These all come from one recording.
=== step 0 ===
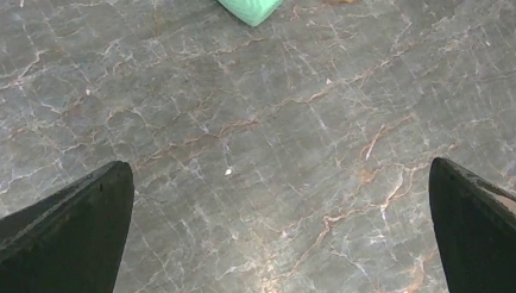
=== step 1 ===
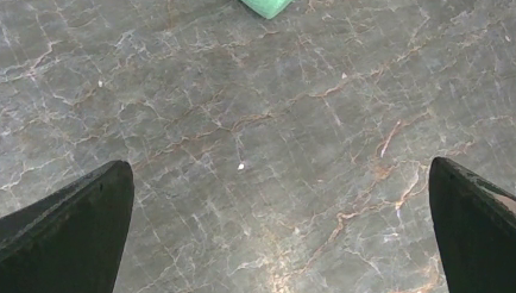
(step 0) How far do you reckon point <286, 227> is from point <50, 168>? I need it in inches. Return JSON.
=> {"estimate_in": 6.3}
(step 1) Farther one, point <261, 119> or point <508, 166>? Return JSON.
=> {"estimate": "point <508, 166>"}
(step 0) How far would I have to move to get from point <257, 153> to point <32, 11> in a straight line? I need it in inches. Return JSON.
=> {"estimate_in": 6.9}
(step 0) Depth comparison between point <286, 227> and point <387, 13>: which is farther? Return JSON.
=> {"estimate": "point <387, 13>"}
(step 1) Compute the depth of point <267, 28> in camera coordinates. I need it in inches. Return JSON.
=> {"estimate_in": 14.7}
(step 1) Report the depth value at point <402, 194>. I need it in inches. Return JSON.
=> {"estimate_in": 15.1}
